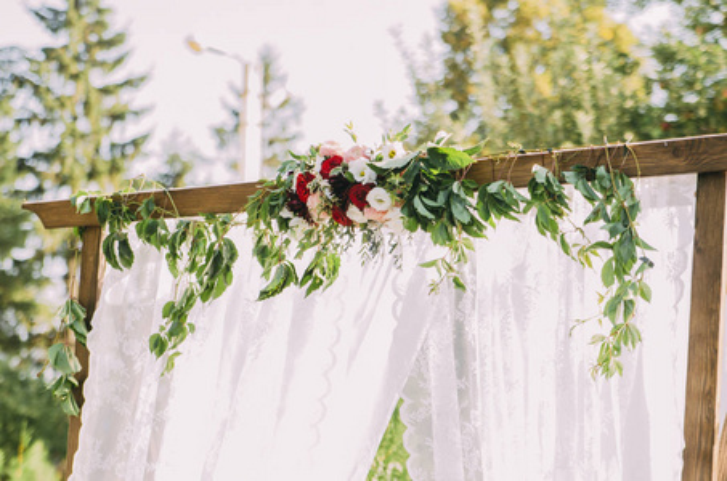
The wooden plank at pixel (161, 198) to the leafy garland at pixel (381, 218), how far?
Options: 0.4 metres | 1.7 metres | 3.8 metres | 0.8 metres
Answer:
0.8 metres
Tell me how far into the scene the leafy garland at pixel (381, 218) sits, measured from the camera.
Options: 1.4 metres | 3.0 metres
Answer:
3.0 metres
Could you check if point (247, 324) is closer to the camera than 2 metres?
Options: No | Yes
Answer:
No
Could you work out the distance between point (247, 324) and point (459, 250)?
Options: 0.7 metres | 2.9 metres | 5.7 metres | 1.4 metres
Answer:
0.7 metres
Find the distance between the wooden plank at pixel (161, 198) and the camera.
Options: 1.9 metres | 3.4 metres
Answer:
3.4 metres
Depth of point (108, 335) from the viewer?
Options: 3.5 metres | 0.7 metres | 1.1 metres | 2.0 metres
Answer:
3.5 metres
